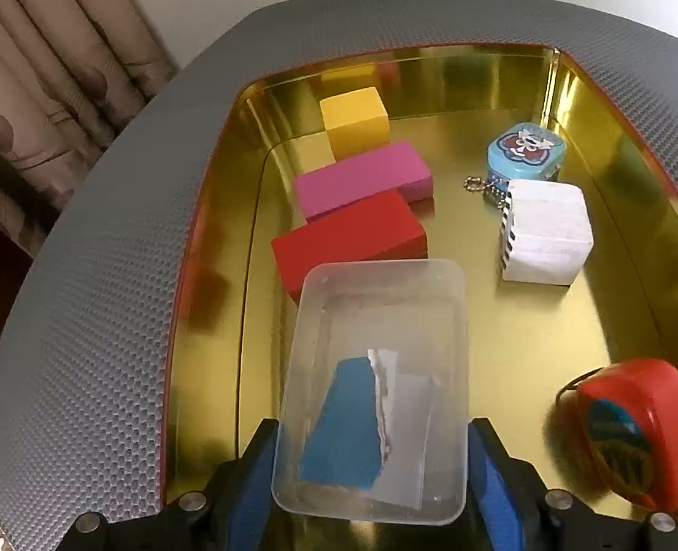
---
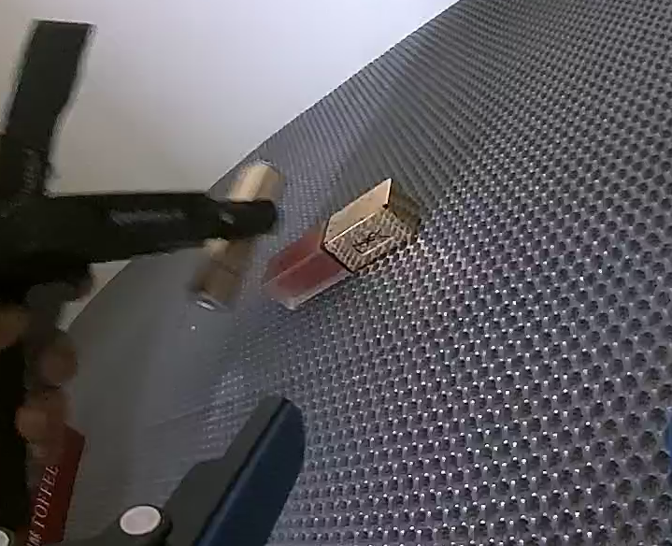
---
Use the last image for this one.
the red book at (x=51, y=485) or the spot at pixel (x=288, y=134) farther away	the spot at pixel (x=288, y=134)
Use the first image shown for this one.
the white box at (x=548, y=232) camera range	12.2 cm
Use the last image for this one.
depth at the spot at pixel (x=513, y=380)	16.3 cm
